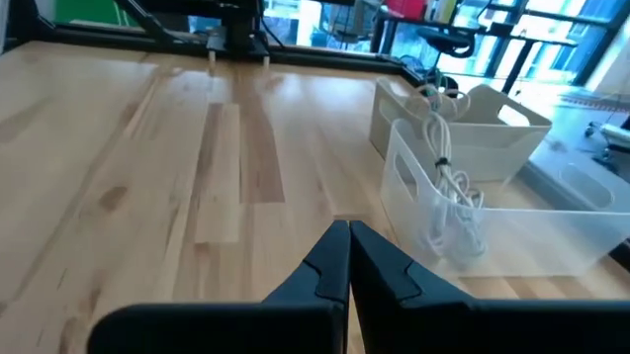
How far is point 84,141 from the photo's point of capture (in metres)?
0.351

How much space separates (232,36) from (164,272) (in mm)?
547

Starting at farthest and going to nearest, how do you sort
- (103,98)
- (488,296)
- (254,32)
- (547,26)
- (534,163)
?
1. (547,26)
2. (254,32)
3. (103,98)
4. (534,163)
5. (488,296)

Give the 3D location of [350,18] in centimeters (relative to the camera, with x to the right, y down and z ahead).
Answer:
(29.8, -132.6, 265.5)

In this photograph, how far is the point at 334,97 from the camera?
0.567 m

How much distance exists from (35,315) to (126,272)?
5.1 centimetres

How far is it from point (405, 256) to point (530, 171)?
40.2cm

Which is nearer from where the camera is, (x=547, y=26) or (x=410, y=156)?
(x=410, y=156)

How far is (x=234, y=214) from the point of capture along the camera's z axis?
0.294 metres

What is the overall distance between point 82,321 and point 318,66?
2.042 ft

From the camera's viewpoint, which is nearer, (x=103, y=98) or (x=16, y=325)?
(x=16, y=325)

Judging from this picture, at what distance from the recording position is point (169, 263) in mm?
241

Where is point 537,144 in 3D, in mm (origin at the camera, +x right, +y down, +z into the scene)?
(267, -39, 375)

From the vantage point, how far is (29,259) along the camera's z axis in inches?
8.92

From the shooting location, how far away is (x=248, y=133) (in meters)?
0.416

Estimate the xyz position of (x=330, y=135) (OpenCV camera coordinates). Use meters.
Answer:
(0.022, -0.057, 0.445)

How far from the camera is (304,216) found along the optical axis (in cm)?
30.5

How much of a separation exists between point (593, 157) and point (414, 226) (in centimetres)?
321.8

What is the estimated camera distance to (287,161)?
377 millimetres

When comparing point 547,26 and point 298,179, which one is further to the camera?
point 547,26

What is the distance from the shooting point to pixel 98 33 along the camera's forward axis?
0.613 m

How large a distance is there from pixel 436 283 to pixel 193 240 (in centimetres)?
23.5

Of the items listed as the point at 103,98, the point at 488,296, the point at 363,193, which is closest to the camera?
the point at 488,296
